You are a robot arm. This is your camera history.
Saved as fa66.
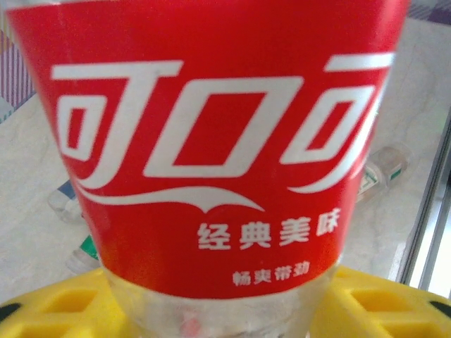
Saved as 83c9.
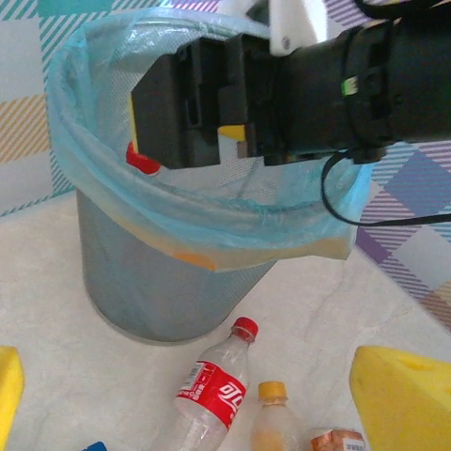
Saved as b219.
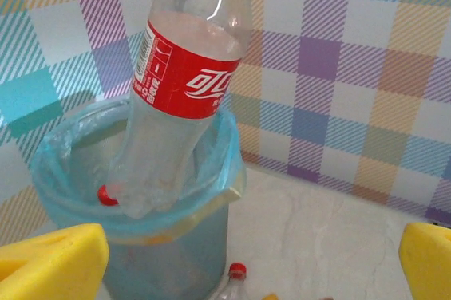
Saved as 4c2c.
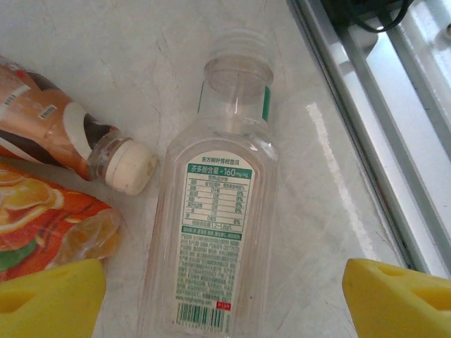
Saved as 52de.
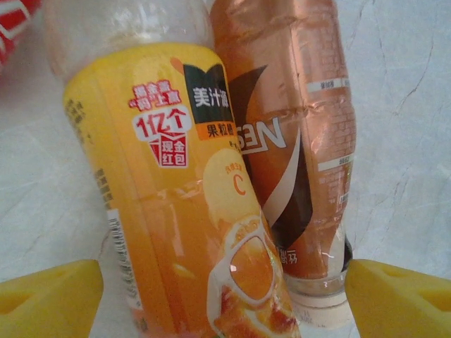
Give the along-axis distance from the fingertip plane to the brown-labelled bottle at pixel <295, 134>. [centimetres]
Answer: 3.4 centimetres
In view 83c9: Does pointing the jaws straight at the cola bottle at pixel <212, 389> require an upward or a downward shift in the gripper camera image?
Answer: Down
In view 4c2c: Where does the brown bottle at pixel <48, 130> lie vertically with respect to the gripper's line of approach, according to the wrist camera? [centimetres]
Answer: Up: 2.4 centimetres
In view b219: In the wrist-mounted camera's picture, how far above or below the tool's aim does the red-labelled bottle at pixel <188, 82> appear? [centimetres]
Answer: Up: 1.4 centimetres
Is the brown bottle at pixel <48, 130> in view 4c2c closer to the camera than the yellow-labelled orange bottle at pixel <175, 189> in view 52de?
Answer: No
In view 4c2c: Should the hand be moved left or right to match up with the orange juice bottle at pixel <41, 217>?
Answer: Left
